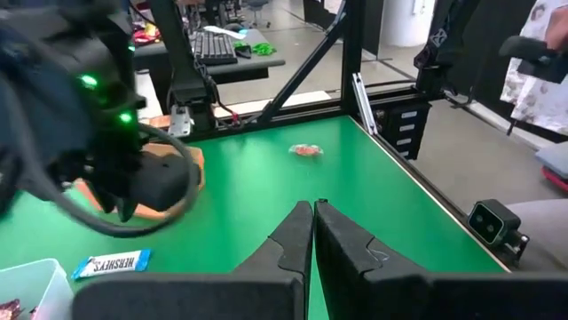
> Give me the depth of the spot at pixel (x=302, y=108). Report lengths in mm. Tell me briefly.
Looks like 738 mm.
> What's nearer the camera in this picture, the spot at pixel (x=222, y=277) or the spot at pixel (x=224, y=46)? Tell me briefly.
Going with the spot at pixel (x=222, y=277).
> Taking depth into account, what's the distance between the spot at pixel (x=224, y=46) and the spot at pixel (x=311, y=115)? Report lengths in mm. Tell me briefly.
Roughly 495 mm in a straight line.
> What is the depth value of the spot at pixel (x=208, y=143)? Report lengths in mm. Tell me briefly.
About 644 mm from the camera.
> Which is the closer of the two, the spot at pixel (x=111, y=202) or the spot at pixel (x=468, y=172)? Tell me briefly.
The spot at pixel (x=111, y=202), it seems.
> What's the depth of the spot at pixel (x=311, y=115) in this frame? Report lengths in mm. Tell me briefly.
Roughly 709 mm.
